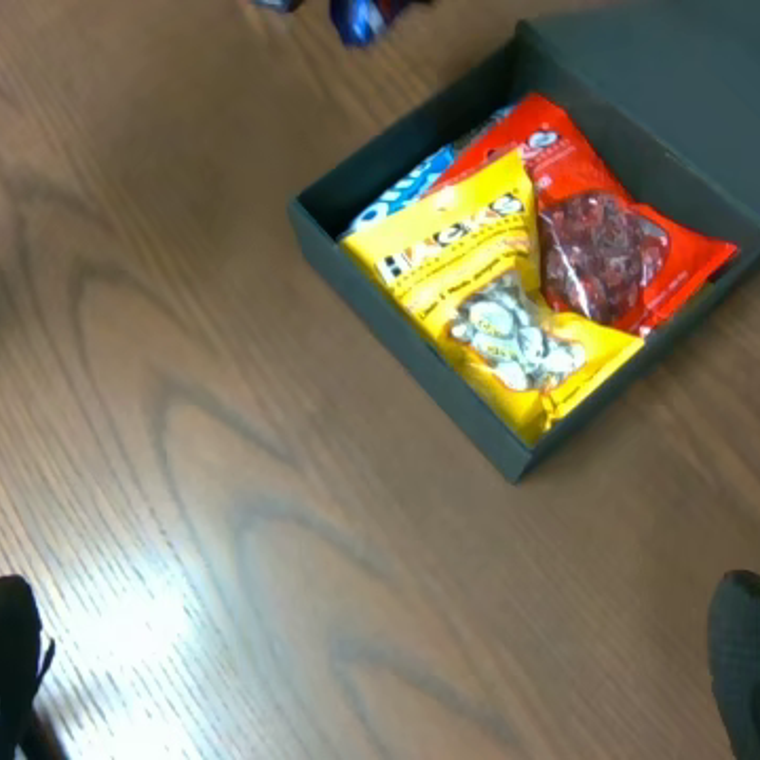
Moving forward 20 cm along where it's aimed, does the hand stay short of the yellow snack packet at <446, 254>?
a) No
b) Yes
b
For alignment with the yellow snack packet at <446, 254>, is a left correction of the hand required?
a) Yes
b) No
b
